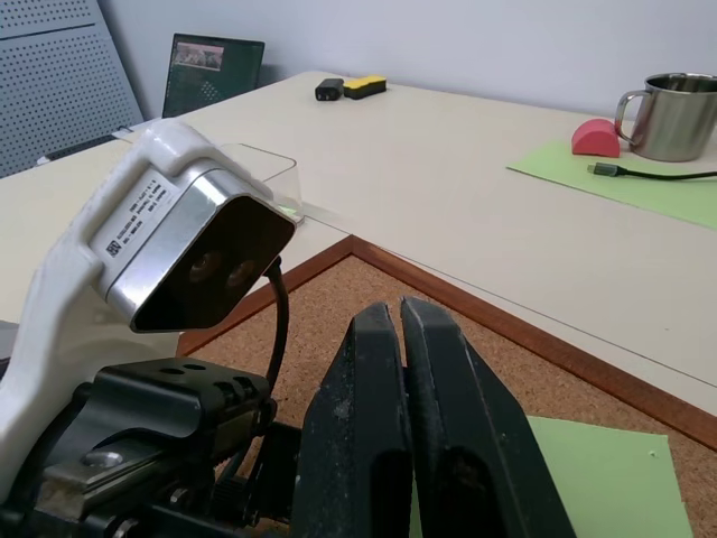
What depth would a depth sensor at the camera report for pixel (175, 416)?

Approximately 9.4 centimeters

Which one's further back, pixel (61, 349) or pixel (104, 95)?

Pixel (104, 95)

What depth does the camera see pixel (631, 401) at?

Approximately 21.5 centimeters

